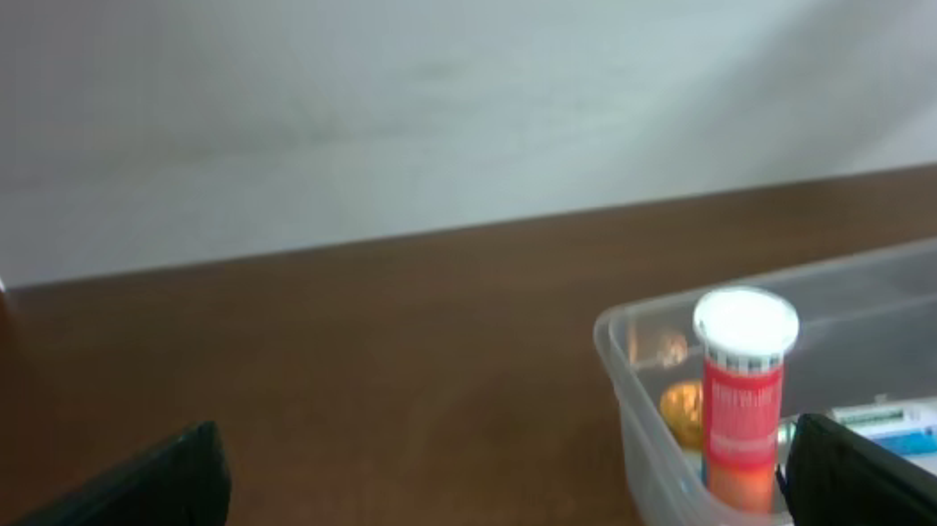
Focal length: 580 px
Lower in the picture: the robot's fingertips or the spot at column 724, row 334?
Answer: the robot's fingertips
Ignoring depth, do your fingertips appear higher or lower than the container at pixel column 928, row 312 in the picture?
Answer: lower
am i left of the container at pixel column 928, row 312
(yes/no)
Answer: yes
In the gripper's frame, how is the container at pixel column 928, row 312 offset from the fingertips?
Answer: right: 23.9 cm, down: 10.8 cm, forward: 20.8 cm
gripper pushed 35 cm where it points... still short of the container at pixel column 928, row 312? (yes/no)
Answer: no
